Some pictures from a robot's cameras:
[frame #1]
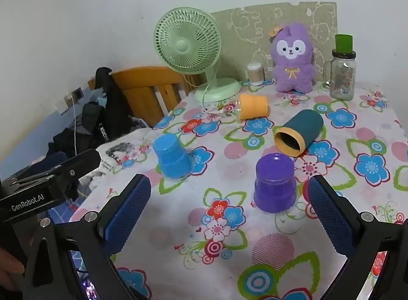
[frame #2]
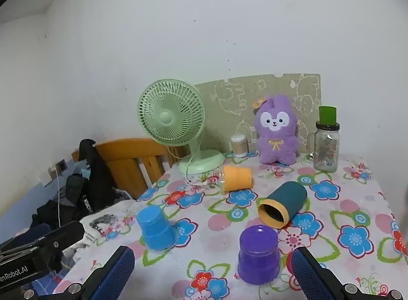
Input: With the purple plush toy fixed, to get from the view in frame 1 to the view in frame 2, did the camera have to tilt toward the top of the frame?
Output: yes
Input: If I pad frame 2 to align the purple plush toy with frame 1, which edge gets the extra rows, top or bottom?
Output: bottom
